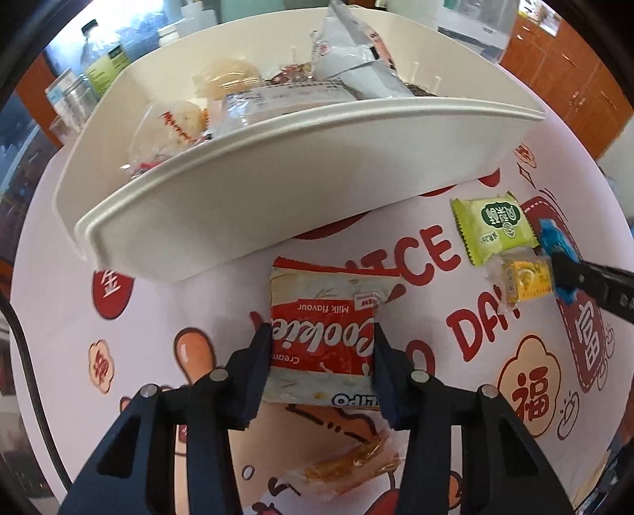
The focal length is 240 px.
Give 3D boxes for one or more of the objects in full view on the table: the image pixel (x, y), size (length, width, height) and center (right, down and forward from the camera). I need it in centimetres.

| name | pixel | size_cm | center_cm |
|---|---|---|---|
| green snack packet | [487, 227] | [6.9, 4.6, 1.8] | [12.9, -2.4, 14.1] |

